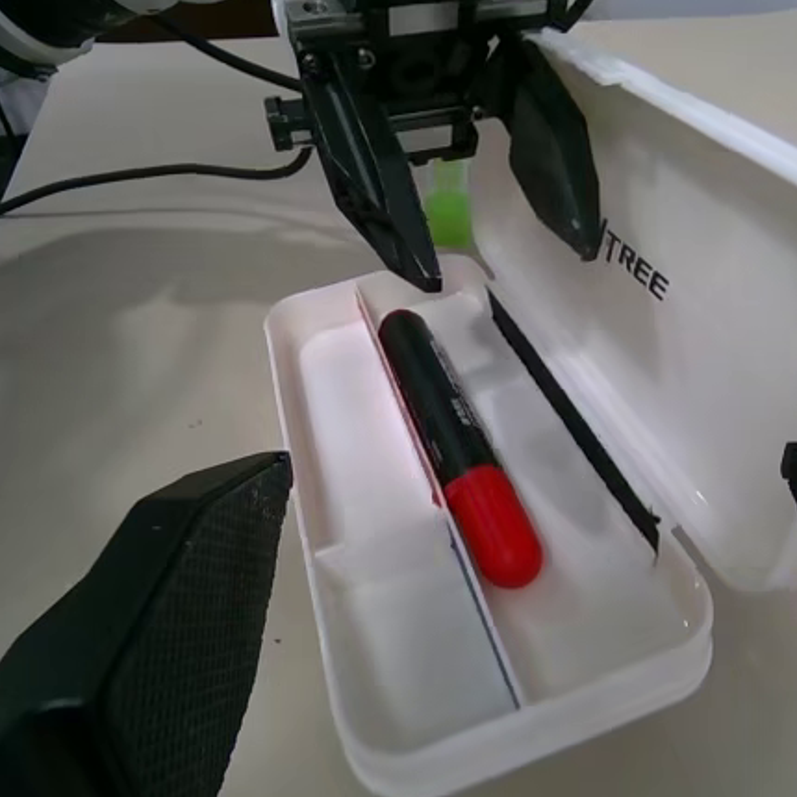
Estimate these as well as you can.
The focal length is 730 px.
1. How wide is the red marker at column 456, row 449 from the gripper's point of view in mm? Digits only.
20
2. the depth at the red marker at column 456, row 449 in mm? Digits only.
222
